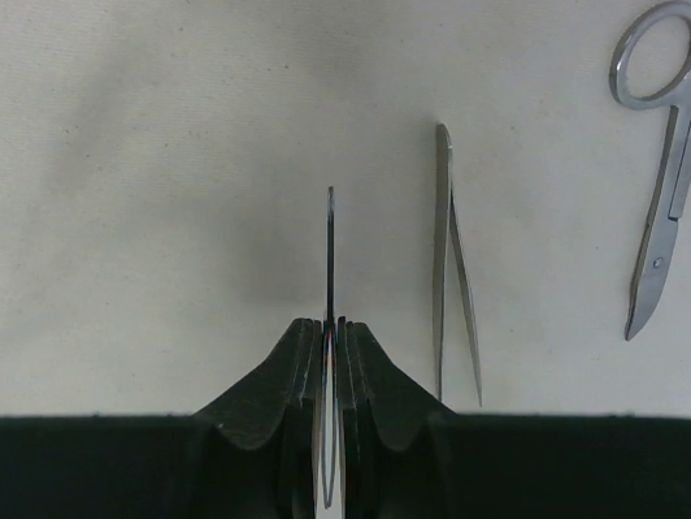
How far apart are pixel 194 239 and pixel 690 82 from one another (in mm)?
146

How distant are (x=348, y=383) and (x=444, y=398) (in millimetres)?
129

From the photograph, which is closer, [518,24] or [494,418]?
[494,418]

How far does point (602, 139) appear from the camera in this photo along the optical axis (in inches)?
5.98

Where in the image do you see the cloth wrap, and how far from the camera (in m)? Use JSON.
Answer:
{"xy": [114, 145], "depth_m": 0.121}

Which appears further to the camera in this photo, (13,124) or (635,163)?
(635,163)

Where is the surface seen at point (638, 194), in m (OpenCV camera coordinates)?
(0.096, -0.021, 0.168)

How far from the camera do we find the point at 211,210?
13.7 cm

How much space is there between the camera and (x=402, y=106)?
0.430ft

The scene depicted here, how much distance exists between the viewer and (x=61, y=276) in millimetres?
139

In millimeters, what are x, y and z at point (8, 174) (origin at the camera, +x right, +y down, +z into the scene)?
(-81, -20, 119)

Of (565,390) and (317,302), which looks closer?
(317,302)

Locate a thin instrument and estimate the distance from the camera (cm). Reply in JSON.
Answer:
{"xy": [330, 255], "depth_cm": 15.5}

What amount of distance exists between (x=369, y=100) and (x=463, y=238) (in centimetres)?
5.7

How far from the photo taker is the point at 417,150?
0.458 feet

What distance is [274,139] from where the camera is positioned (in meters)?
0.129

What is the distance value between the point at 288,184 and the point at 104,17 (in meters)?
0.057

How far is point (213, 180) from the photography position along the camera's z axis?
5.19 inches

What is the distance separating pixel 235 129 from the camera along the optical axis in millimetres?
125
